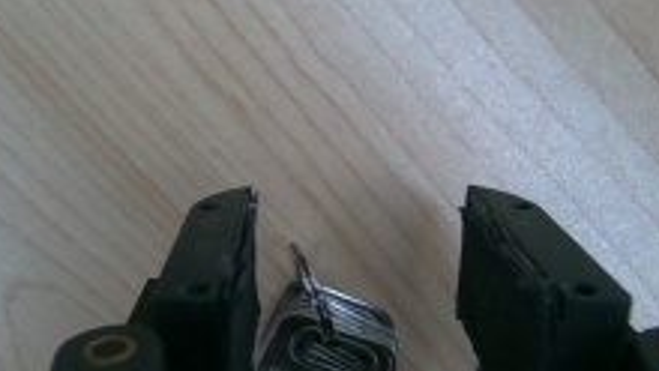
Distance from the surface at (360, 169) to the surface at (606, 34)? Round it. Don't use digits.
Five centimetres
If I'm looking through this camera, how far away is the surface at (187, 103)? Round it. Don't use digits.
Thirteen centimetres
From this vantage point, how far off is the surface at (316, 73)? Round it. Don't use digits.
Thirteen centimetres
